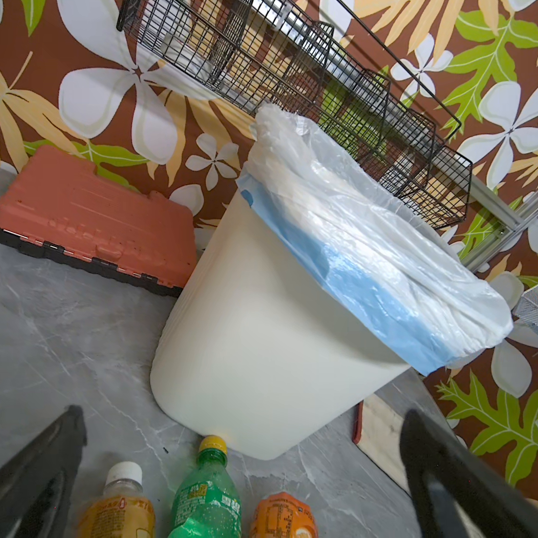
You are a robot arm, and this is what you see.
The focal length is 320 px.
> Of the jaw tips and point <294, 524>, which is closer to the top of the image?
The jaw tips are nearer the top of the image than point <294, 524>.
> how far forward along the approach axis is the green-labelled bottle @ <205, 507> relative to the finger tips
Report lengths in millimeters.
Looks like 88 mm.
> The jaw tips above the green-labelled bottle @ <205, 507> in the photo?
Yes.
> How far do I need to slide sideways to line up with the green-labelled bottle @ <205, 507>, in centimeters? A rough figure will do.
Around 3 cm left.
